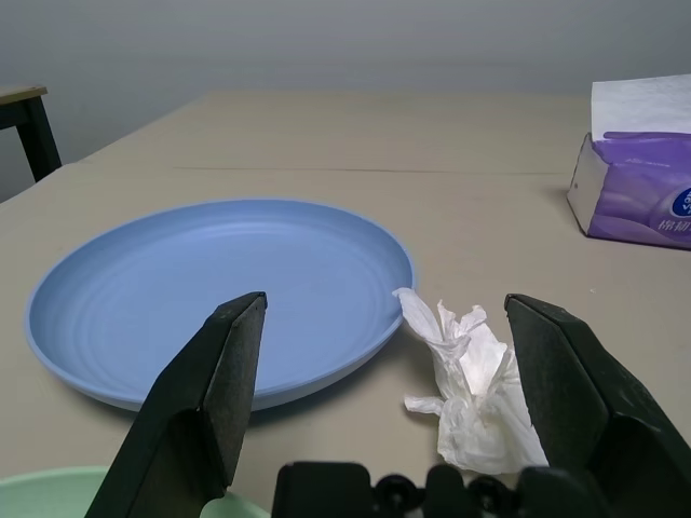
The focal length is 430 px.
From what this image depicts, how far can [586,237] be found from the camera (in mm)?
317

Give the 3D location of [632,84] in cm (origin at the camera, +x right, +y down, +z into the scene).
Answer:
(21.6, -13.6, 31.7)

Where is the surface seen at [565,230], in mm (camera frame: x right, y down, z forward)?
(171, -26, 328)

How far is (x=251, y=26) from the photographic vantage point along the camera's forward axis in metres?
1.147

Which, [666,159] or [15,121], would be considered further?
[15,121]

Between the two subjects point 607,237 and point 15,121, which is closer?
point 607,237

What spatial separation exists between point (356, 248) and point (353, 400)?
0.365 feet

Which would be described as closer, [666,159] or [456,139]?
[666,159]

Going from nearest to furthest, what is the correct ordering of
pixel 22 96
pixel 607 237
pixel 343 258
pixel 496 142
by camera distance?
pixel 343 258, pixel 607 237, pixel 496 142, pixel 22 96

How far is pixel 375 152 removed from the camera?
1.685 ft

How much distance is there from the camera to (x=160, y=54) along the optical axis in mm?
1210

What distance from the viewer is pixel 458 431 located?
0.153 m

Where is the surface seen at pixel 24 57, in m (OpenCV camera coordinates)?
(-0.974, -0.622, 1.259)

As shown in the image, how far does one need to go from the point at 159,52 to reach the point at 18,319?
4.042 ft

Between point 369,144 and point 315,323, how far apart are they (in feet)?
1.258

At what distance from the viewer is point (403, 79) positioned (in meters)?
1.177

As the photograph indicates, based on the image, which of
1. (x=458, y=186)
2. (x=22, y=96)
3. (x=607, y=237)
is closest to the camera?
(x=607, y=237)

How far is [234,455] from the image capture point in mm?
88

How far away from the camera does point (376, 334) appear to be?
204 millimetres

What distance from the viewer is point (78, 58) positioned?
1.242 meters

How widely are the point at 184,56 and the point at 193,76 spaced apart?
0.183ft

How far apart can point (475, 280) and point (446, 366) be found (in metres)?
0.113

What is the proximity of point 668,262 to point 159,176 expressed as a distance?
1.462ft
